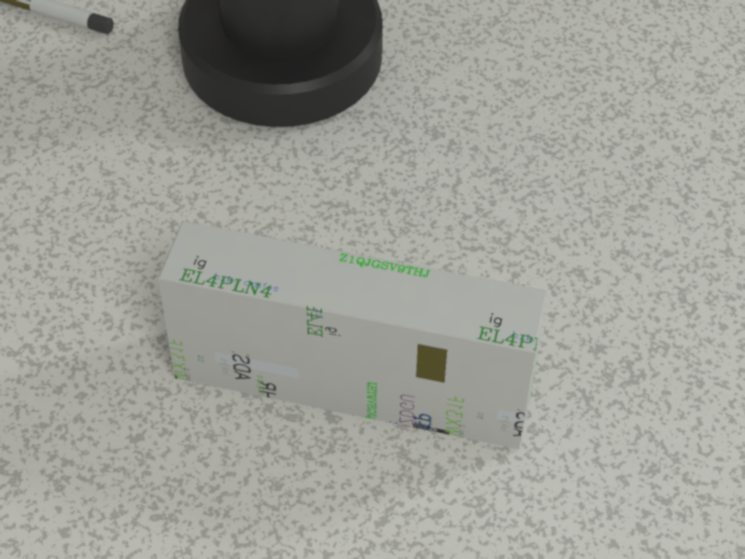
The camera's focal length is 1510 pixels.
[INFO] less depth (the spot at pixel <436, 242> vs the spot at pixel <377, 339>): The spot at pixel <377, 339>.
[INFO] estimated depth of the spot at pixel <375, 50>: 893 millimetres.
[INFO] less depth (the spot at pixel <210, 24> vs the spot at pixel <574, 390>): The spot at pixel <574, 390>.
